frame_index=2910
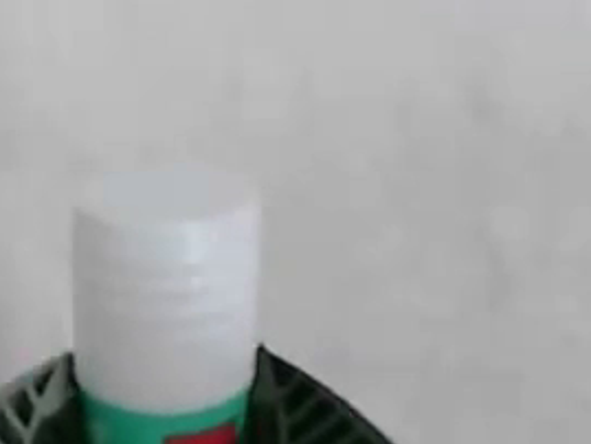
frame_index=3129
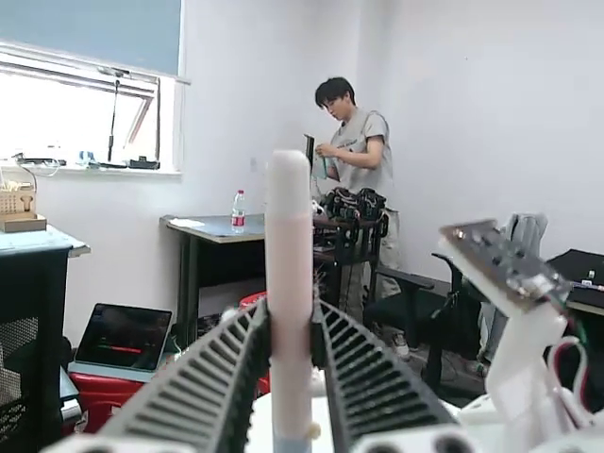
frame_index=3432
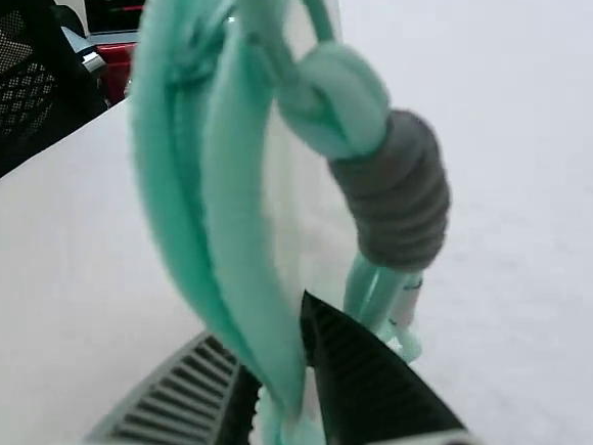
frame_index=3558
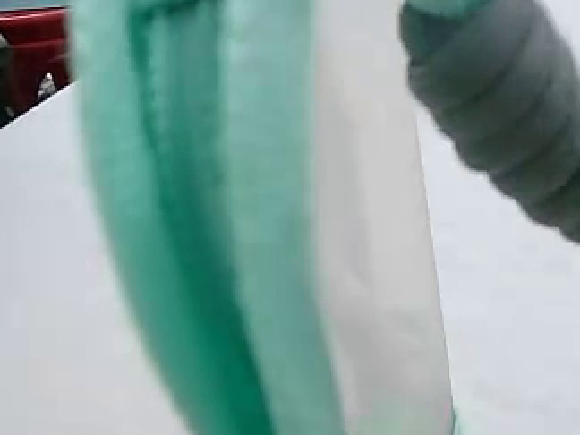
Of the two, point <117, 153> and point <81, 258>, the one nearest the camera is point <117, 153>.
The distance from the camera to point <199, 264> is 12.0 centimeters.
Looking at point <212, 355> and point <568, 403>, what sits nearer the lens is point <212, 355>.
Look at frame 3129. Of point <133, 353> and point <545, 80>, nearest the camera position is point <133, 353>.
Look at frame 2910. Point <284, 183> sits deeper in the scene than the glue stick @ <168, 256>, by 9.0 centimeters.
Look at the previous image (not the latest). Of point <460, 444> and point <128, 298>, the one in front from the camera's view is point <460, 444>.
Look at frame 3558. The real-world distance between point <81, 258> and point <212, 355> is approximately 24.4 centimeters.
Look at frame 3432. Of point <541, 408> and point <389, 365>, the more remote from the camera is point <541, 408>.
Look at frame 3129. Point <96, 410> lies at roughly 139.3 centimeters from the camera.
